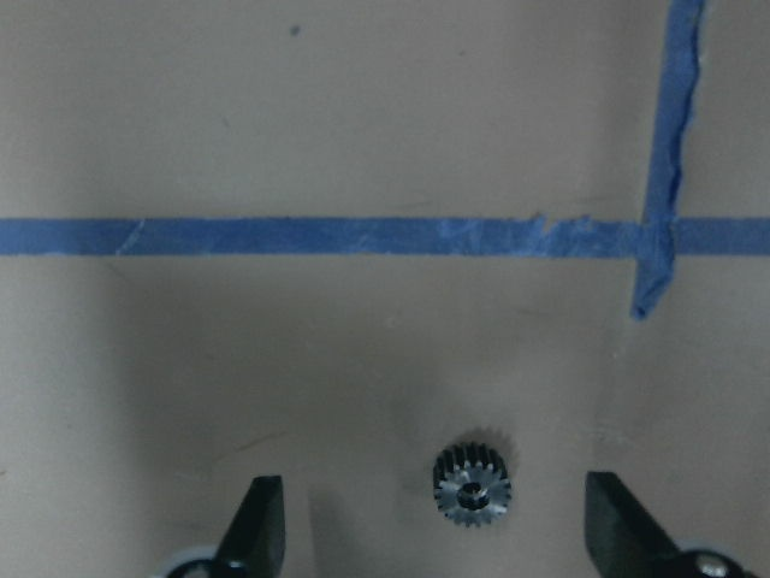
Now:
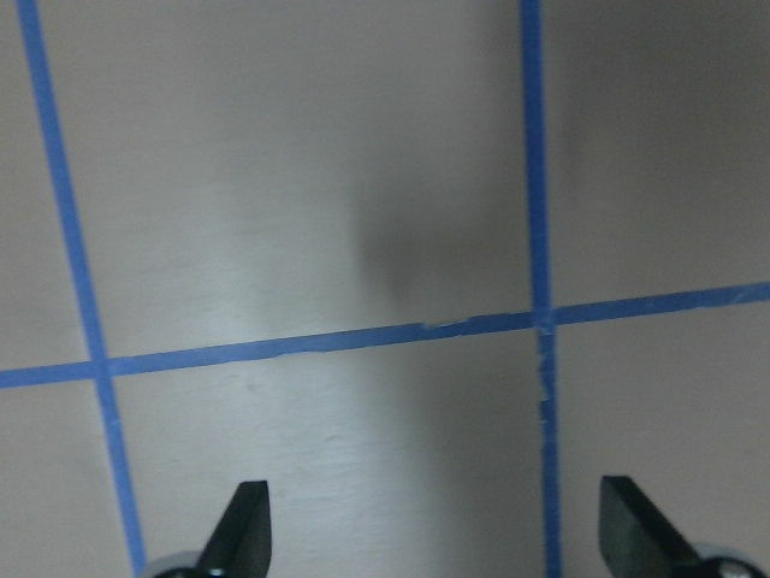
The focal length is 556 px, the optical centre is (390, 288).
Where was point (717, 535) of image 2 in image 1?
out of view
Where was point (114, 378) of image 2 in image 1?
out of view
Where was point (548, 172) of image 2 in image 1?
out of view
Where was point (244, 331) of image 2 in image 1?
out of view
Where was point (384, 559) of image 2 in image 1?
out of view
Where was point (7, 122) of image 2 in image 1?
out of view
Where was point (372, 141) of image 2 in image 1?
out of view
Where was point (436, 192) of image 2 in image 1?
out of view
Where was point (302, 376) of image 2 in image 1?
out of view
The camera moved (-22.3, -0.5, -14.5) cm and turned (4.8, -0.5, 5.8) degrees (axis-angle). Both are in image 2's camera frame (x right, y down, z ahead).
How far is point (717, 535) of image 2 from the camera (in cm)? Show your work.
In image 1: out of view, so can't triangulate
Depth ~ 32.1 cm
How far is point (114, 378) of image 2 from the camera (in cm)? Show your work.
In image 1: out of view, so can't triangulate
Depth ~ 30.5 cm
